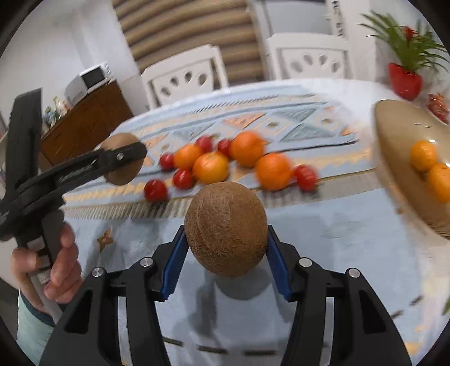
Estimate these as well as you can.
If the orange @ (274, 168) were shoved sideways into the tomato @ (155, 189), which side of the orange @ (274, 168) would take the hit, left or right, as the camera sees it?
left
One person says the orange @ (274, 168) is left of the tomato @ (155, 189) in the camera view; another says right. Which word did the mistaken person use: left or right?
left
